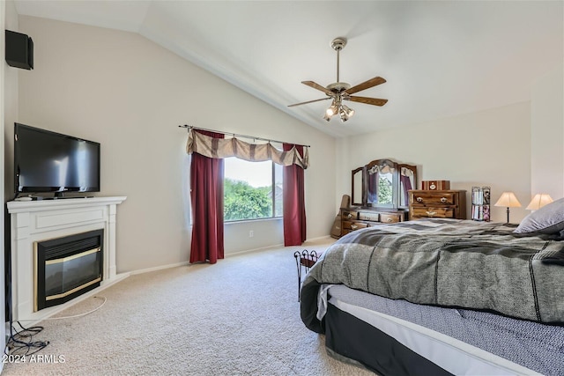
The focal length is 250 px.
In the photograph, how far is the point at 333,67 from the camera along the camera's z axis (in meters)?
3.43

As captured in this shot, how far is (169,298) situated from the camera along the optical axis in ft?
8.73

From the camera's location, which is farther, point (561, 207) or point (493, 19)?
point (493, 19)

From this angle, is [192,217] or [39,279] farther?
[192,217]

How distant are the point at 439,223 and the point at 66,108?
4290mm

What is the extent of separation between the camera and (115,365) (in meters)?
1.66

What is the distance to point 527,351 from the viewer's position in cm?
105

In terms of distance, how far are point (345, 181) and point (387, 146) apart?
1230mm

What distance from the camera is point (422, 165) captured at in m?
4.59

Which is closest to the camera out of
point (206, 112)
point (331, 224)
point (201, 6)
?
point (201, 6)

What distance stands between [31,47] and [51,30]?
2.83ft

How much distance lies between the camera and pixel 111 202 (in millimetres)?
3080

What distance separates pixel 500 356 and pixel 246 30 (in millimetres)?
3592

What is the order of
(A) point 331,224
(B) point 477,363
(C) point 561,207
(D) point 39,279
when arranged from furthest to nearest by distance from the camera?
1. (A) point 331,224
2. (D) point 39,279
3. (C) point 561,207
4. (B) point 477,363

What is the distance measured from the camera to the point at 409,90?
3.69 m

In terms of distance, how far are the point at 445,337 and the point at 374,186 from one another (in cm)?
419

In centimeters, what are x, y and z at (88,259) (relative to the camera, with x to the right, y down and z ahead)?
(-216, 80, 282)

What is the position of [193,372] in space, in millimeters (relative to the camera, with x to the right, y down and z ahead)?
(-558, 1161, 1596)

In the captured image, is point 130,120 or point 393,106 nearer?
point 130,120

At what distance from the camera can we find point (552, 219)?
1634 millimetres

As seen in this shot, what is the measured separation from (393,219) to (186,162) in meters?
3.73

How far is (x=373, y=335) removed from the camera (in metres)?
1.55

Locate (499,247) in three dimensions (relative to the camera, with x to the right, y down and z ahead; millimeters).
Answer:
(1158, 319, 1349)
